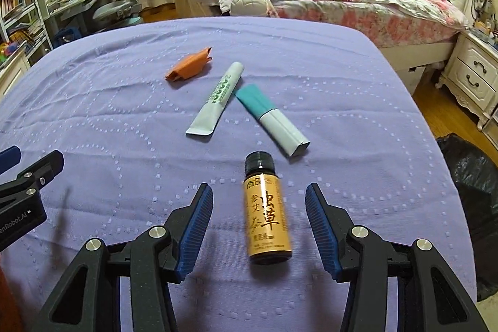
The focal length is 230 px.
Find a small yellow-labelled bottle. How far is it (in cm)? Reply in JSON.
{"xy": [268, 238], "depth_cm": 10.8}
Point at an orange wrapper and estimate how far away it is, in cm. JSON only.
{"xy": [190, 66], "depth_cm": 23.2}
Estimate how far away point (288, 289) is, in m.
0.106
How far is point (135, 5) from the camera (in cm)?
170.1
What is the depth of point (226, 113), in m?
0.201
